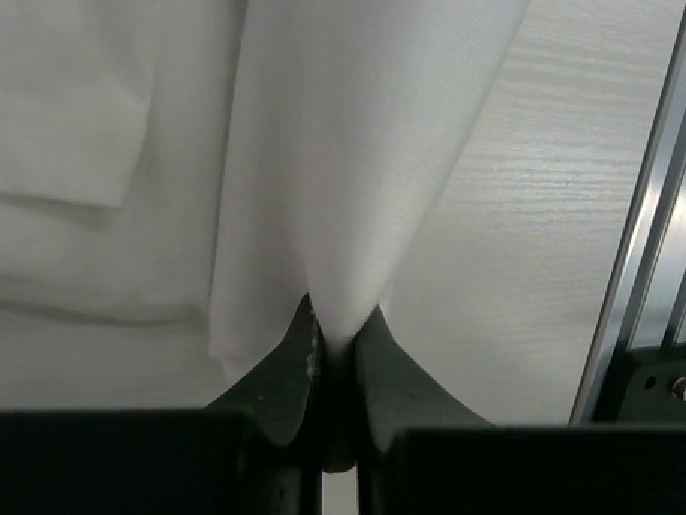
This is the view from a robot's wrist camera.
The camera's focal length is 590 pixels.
Looking at the spot at pixel (577, 110) and the spot at pixel (478, 397), the camera sits closer to the spot at pixel (577, 110).
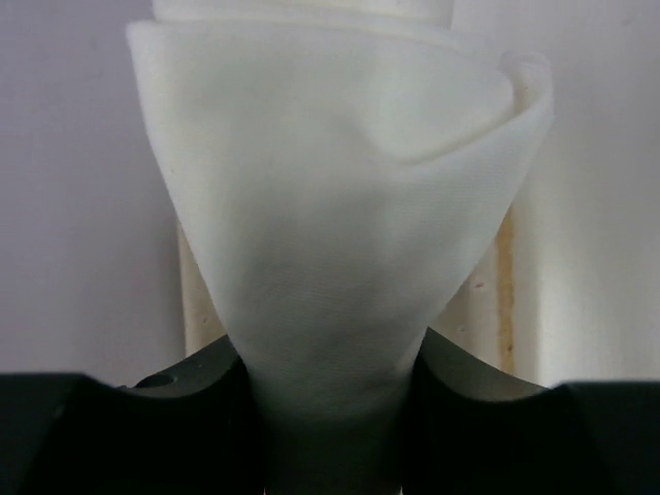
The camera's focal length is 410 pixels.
Looking at the spot at pixel (72, 365) and the spot at pixel (164, 205), the camera sits closer to the spot at pixel (72, 365).
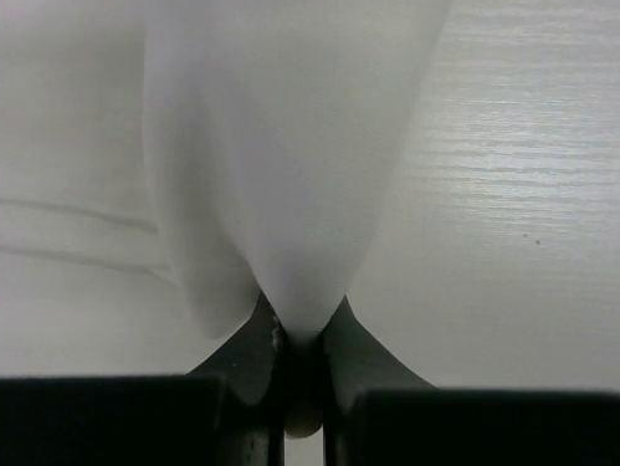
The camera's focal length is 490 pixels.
Looking at the spot at pixel (610, 372) and the spot at pixel (562, 149), the camera sits closer to the spot at pixel (562, 149).
